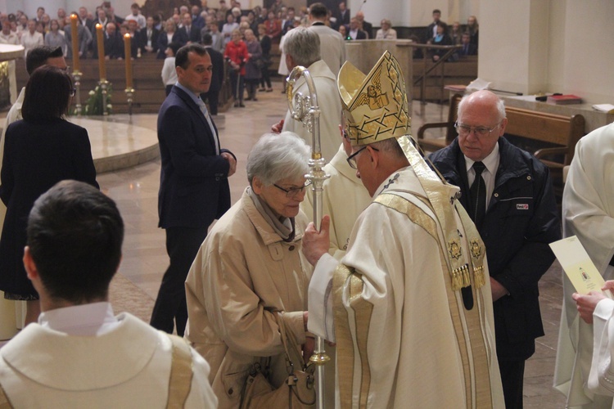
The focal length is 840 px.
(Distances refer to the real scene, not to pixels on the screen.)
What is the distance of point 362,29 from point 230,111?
4796 mm

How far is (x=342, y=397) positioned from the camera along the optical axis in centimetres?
250

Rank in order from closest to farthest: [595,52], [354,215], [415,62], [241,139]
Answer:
[354,215], [595,52], [241,139], [415,62]

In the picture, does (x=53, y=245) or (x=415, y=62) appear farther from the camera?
(x=415, y=62)

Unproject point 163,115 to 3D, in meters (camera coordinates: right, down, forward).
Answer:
(-0.72, -0.45, 4.24)

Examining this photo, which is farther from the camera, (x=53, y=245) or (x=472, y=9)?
(x=472, y=9)

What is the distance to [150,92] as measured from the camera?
16.0 metres

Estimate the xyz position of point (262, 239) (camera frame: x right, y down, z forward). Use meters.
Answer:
(-0.15, 0.11, 2.74)

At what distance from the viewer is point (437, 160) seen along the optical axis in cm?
333

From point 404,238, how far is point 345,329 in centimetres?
32

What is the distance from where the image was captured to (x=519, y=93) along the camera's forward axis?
816 cm

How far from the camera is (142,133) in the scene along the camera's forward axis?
11.2 meters

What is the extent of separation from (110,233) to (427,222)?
3.71 ft

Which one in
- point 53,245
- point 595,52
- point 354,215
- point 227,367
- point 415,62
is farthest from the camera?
point 415,62

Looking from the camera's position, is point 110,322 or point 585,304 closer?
point 110,322

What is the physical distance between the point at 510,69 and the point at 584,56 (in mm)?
914

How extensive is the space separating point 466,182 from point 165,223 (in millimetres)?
1625

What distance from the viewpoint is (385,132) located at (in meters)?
2.54

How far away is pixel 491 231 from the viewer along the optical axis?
3188 millimetres

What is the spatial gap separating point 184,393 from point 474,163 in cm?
195

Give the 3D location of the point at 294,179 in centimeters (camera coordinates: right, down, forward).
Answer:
(-4, -8, 274)

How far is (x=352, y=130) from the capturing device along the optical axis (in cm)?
259

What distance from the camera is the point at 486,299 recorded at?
2.63 m
